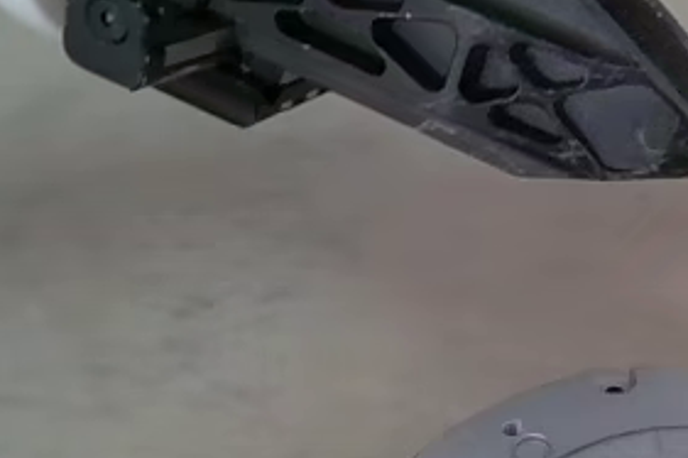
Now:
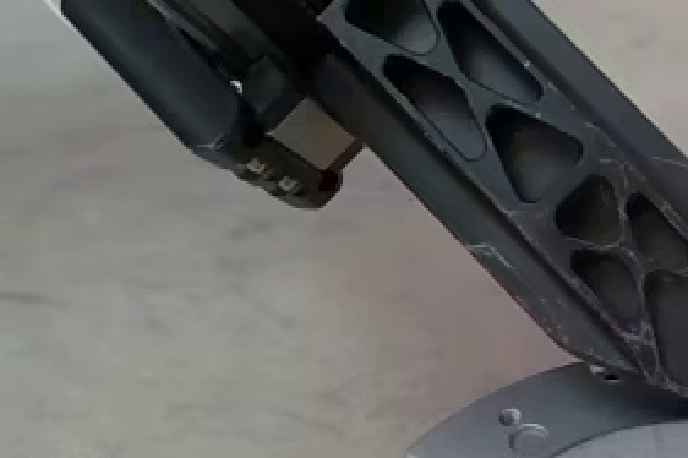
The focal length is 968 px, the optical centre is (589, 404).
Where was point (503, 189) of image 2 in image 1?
moved
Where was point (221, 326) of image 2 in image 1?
[177, 407]
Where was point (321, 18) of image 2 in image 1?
moved
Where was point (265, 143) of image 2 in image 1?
moved
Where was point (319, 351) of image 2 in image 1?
[277, 419]
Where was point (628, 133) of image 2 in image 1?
moved
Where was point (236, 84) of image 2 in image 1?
moved
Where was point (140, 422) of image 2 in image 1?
out of view
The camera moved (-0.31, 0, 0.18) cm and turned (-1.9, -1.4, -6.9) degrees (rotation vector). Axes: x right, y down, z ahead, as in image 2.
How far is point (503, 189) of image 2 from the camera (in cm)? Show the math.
Match in image 1: it moved, so can't triangulate
Estimated depth ~ 11.1 cm
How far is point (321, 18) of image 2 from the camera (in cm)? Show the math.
Match in image 1: it moved, so can't triangulate
Estimated depth ~ 11.1 cm
